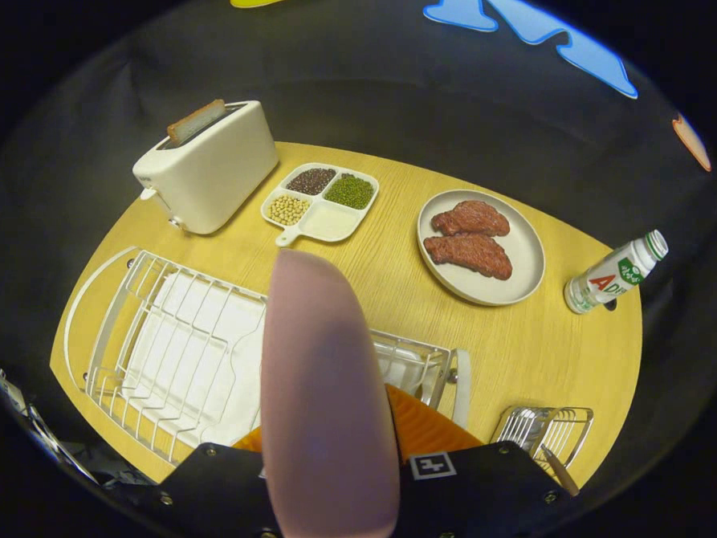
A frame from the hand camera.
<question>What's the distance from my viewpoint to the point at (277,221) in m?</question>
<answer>The depth is 0.355 metres.</answer>
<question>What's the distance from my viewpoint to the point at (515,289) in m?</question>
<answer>The depth is 0.310 metres.</answer>
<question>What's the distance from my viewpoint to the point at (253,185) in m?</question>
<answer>The depth is 0.389 metres.</answer>
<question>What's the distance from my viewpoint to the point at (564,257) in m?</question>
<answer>The depth is 0.350 metres.</answer>
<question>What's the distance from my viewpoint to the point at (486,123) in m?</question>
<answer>The depth is 0.330 metres.</answer>
